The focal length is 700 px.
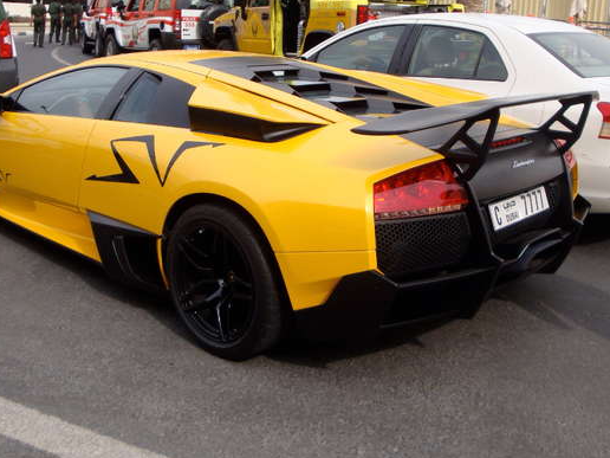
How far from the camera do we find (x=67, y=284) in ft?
13.5

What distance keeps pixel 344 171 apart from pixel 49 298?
203 centimetres

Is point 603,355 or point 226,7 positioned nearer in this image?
point 603,355

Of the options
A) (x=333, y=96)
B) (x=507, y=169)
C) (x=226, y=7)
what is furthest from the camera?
(x=226, y=7)

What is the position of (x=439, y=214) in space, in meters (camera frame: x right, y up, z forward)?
(0.54, 0.06, 2.85)

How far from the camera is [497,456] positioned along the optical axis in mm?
2525

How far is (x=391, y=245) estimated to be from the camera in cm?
275

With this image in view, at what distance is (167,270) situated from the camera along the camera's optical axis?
343 cm

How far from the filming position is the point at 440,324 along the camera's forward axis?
360cm

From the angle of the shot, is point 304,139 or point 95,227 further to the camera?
point 95,227

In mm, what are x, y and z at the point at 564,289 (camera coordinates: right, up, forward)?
(1536, -357, 4164)

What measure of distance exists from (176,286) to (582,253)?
2936 mm

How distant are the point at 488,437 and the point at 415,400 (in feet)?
1.17

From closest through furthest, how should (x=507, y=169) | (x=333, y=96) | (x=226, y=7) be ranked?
(x=507, y=169) < (x=333, y=96) < (x=226, y=7)

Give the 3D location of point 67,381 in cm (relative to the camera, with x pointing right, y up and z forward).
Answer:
(-101, -65, 302)

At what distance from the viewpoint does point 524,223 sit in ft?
10.6

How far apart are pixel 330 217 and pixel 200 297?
931 millimetres

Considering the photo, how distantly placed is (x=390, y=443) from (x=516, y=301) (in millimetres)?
1636

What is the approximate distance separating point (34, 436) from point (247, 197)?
1.23 meters

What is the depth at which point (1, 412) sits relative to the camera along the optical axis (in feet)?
9.09

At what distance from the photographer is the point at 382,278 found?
272cm

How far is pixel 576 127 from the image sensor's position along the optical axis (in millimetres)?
3352

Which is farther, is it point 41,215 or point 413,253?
point 41,215
